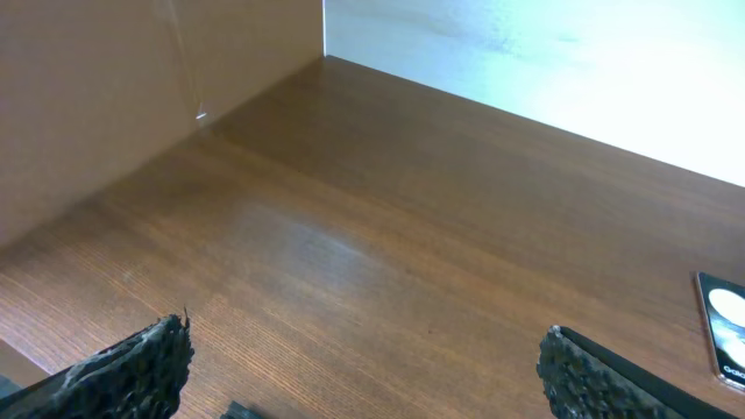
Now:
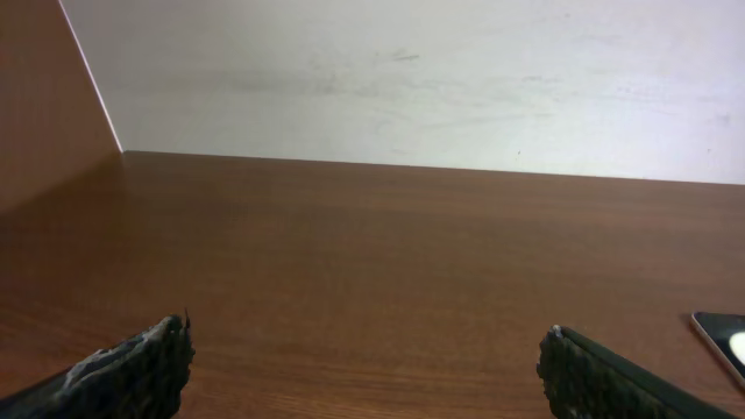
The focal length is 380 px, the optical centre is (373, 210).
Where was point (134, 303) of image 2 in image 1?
[364, 171]
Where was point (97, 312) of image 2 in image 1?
[345, 170]
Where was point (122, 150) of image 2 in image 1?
[325, 54]
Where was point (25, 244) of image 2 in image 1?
[291, 117]
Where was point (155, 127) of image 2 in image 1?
[356, 44]
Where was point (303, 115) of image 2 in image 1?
[471, 63]
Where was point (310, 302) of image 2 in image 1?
[464, 198]
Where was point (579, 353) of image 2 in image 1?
on the gripper
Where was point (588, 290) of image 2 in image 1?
[640, 242]
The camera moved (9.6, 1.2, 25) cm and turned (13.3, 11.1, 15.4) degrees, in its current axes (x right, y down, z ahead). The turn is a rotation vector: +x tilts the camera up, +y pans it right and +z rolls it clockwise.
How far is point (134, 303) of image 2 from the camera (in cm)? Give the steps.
Same point in image 1: (364, 171)
Lens distortion: small
Without the rotation = (364, 171) rotated by (-13.3, -11.1, -15.4) degrees = (291, 273)
Disparity in x = 291 - 134 = 157 px
Pixels from centre = 291 - 373 = -82 px
Depth = (focal length · move right - pixels from centre · move ahead) / disparity = (380 · 9.6 - (-82) · 25) / 157 = (3648 - (-2050)) / 157 = 5698 / 157 = 36.3 cm
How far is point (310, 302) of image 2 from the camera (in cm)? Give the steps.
Same point in image 1: (464, 198)
Lens distortion: small
Without the rotation = (464, 198) rotated by (-13.3, -11.1, -15.4) degrees = (395, 272)
Disparity in x = 395 - 310 = 85 px
Pixels from centre = 395 - 373 = 22 px
Depth = (focal length · move right - pixels from centre · move ahead) / disparity = (380 · 9.6 - 22 · 25) / 85 = (3648 - 550) / 85 = 3098 / 85 = 36.4 cm
